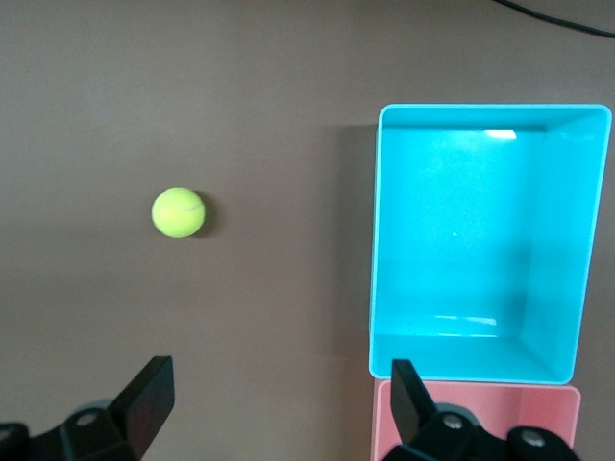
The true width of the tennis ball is 7.0 cm.
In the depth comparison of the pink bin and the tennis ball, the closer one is the tennis ball.
